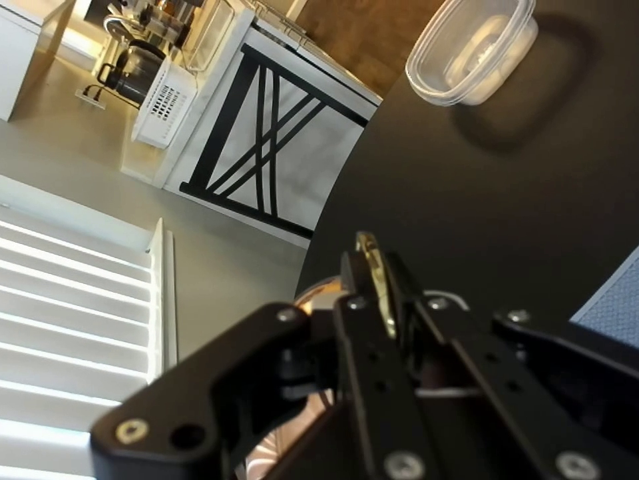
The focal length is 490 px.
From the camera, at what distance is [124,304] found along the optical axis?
111.2 centimetres

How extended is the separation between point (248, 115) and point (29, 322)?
82.0 centimetres

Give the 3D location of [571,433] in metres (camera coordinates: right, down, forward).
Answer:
(0.038, 0.030, 0.078)

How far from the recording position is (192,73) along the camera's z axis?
1.681 meters

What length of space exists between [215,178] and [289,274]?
508mm

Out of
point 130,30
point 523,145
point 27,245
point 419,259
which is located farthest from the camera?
point 130,30

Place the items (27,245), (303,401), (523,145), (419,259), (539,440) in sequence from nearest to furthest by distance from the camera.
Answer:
(539,440), (303,401), (523,145), (419,259), (27,245)

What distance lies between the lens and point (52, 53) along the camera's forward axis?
1873mm

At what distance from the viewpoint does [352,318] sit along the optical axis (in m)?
0.121

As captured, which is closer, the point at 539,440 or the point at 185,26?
the point at 539,440

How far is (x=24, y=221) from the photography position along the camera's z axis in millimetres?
1150

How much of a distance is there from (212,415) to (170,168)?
1642 millimetres

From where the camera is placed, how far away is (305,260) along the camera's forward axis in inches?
36.07

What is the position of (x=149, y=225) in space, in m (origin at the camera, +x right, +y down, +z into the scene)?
(-0.511, -0.045, 1.434)

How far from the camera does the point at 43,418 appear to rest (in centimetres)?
77.9

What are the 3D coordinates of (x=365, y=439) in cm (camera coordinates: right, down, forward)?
(0.7, 3.0, 7.4)

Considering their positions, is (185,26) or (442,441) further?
(185,26)

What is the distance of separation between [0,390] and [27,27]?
1.035m

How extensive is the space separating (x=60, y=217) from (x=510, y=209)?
115.6cm

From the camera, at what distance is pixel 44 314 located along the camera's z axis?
95.0cm

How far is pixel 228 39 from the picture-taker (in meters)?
1.459

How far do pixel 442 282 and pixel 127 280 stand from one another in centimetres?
85.2

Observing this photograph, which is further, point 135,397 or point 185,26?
point 185,26
